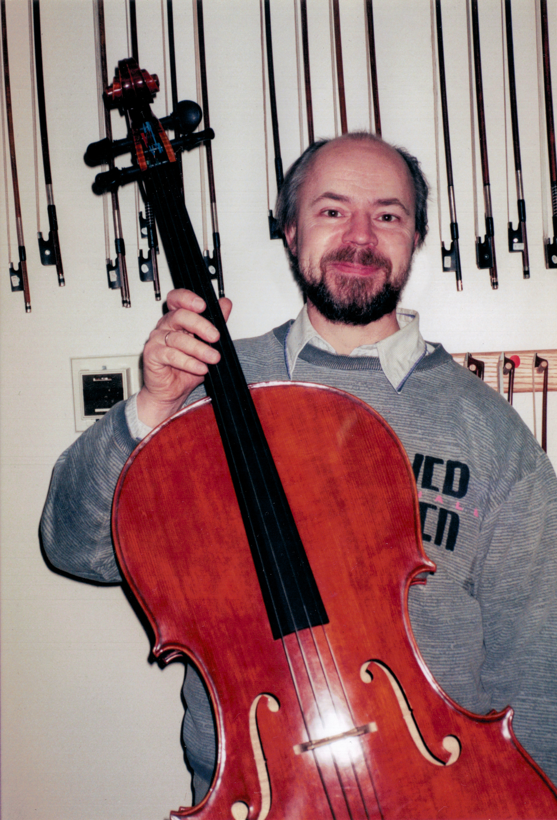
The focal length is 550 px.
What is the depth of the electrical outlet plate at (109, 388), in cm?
143.3
